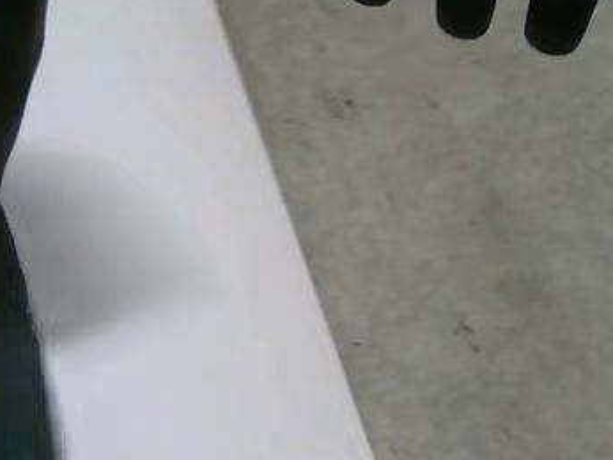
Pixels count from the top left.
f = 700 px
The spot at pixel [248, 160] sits 535mm from the camera.
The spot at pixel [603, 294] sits 517mm from the camera.
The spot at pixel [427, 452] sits 566mm from the camera.
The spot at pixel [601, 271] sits 516mm from the camera.
